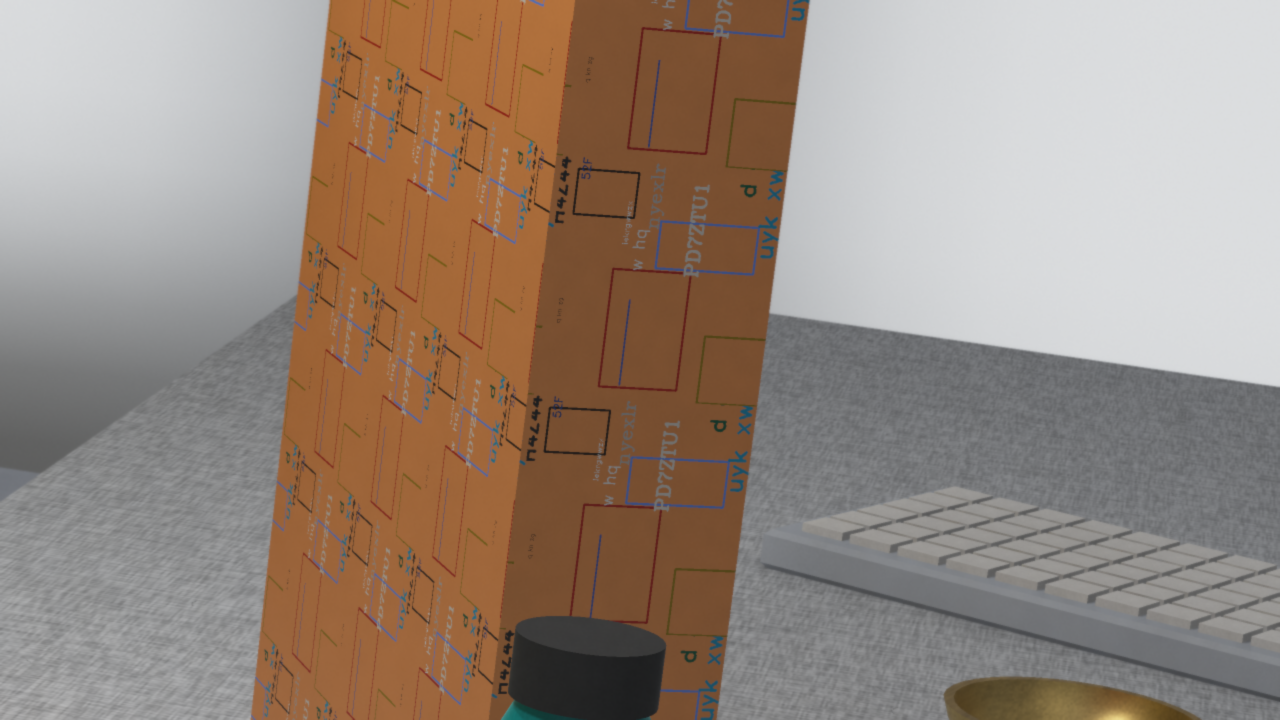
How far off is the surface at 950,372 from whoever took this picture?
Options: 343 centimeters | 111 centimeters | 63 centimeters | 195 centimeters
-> 195 centimeters
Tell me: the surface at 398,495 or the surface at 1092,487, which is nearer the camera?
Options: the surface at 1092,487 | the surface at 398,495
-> the surface at 398,495
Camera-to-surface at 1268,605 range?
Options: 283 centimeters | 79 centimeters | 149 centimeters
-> 149 centimeters
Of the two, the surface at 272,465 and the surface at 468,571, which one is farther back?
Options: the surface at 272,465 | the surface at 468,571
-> the surface at 272,465
